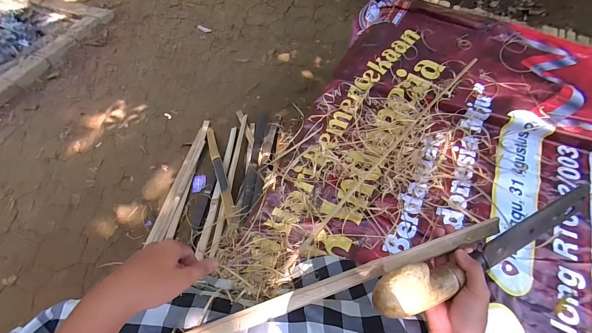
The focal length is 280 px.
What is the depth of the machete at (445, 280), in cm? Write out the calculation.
Edges: (372, 296), (588, 197)
Actual span ≈ 30.5 cm
Span in the image = √((588 − 372)² + (296 − 197)²) = 238 px
Distance = focal length × actual span ÷ span in the image = 280 × 30.5 ÷ 238 = 35.9 cm
